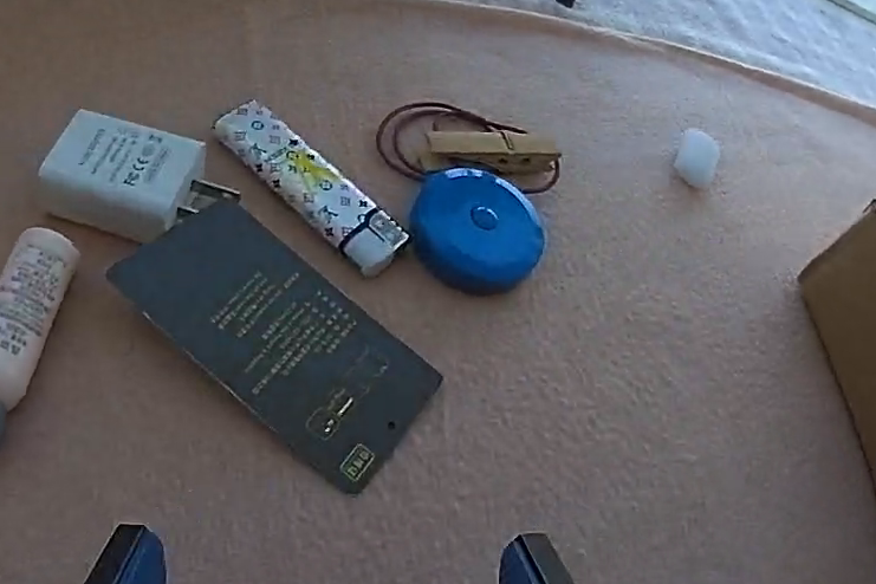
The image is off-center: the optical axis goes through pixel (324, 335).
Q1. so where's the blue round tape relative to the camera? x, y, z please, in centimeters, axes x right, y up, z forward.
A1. (5.1, 4.2, 25.0)

